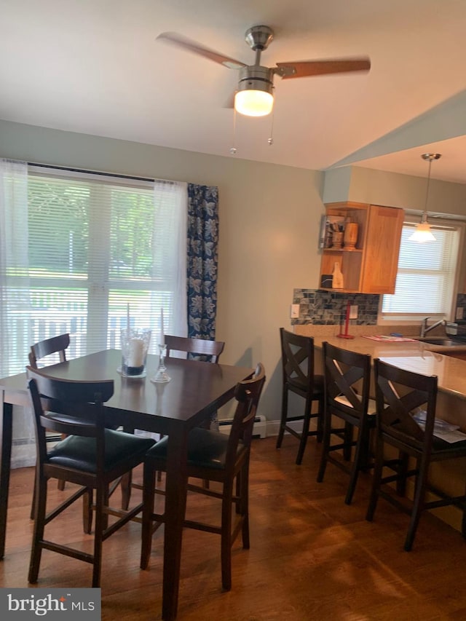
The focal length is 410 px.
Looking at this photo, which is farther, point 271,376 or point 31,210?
point 271,376

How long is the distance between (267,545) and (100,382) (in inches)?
53.5

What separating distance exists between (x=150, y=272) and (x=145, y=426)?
65.5 inches

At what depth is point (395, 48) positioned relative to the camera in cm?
198

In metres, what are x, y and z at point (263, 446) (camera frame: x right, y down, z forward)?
(0.25, 1.14, 3.43)

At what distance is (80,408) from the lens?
1.65 metres

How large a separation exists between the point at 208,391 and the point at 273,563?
0.94 metres

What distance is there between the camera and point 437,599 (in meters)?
1.90

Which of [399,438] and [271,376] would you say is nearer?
[399,438]

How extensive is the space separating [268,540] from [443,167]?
295cm

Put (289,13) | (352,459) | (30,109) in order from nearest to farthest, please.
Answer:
(289,13)
(30,109)
(352,459)

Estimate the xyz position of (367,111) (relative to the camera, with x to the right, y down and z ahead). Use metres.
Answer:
(0.85, -1.26, 2.59)

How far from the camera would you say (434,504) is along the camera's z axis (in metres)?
2.21

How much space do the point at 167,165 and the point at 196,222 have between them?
479mm

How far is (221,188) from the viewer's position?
3.29 meters

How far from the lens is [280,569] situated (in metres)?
2.03

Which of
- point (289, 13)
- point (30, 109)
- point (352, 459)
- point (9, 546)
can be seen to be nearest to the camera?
point (289, 13)

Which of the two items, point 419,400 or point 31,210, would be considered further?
point 31,210

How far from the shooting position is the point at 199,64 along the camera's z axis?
2.16 metres

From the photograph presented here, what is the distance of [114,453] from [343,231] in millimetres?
2646

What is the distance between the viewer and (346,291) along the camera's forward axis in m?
3.57

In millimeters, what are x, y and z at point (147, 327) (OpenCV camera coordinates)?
(-661, 129, 3176)

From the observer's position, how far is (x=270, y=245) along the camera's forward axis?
348 centimetres
